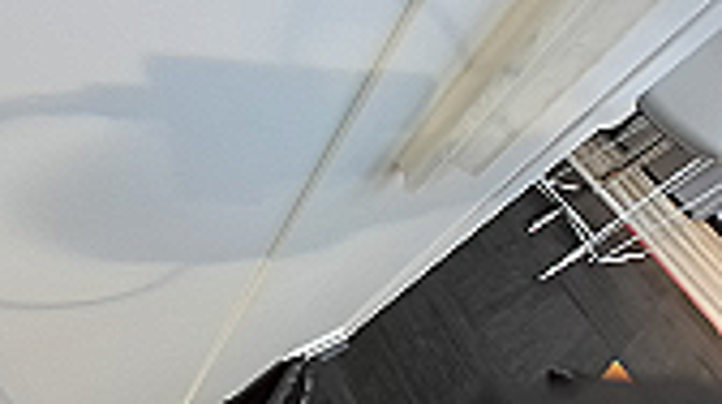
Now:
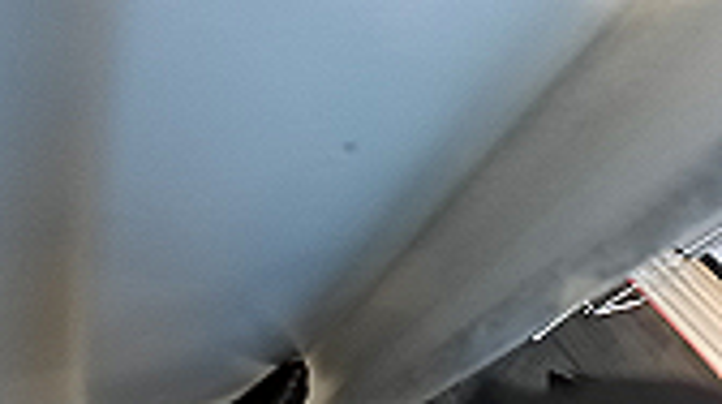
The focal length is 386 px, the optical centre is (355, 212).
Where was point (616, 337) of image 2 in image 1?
[617, 283]
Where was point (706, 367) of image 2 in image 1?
[700, 315]
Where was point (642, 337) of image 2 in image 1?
[642, 285]
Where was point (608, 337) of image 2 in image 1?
[609, 283]
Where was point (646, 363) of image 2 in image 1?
[643, 307]
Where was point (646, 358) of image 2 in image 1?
[644, 304]
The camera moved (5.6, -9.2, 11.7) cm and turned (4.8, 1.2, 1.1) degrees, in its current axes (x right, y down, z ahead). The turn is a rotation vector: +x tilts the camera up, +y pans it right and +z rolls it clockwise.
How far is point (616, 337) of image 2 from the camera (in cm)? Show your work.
In image 1: (617, 283)
Lens distortion: small
With the camera's turn undone = (617, 283) rotated by (-4.8, -1.2, -1.1) degrees = (612, 311)
Parallax in y = 311 - 337 = -26 px
Pixels from centre = 311 - 212 = 99 px
Depth = (focal length * move down - pixels from centre * move ahead) / parallax = (386 * (-9.2) - 99 * 11.7) / (-26) = (-3551.2 - 1158.3) / (-26) = -4709.5 / (-26) = 181.1 cm
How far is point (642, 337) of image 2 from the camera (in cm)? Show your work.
In image 1: (642, 285)
Lens distortion: small
With the camera's turn undone = (642, 285) rotated by (-4.8, -1.2, -1.1) degrees = (637, 312)
Parallax in y = 312 - 337 = -25 px
Pixels from centre = 312 - 212 = 100 px
Depth = (focal length * move down - pixels from centre * move ahead) / parallax = (386 * (-9.2) - 100 * 11.7) / (-25) = (-3551.2 - 1170) / (-25) = -4721.2 / (-25) = 188.8 cm
